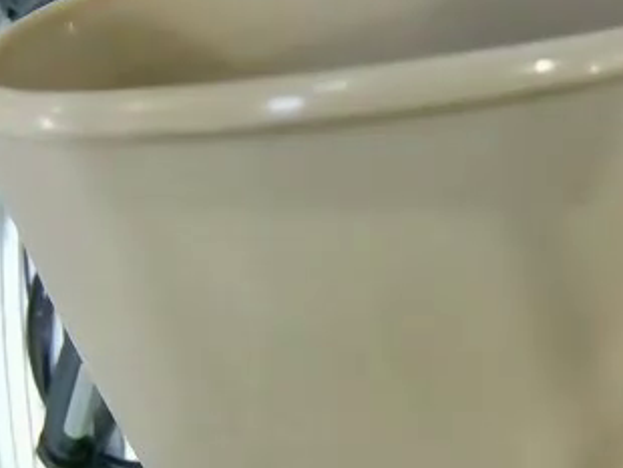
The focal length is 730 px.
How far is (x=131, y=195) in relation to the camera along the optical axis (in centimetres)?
5.4

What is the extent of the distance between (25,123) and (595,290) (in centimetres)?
4.7

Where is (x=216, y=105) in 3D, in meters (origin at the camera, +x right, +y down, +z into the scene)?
(-0.007, -0.009, 0.049)

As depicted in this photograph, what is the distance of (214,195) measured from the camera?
0.05 metres

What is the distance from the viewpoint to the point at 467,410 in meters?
0.06

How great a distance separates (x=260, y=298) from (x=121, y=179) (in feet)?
0.04

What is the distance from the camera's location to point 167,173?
0.169 ft

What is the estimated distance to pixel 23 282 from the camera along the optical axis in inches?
25.77

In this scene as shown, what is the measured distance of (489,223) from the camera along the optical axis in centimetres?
5.0

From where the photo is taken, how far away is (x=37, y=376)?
0.63 m

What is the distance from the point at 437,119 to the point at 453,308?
0.048 feet

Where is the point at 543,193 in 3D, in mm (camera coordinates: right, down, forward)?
(16, -3, 49)

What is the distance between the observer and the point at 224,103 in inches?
1.91

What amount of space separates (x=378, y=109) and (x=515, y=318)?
20mm

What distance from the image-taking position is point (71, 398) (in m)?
0.56

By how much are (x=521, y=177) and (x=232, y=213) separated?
0.02 m

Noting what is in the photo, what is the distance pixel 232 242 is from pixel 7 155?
0.02 meters

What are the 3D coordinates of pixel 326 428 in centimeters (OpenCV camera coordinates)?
(0.1, 1.6, 6.0)
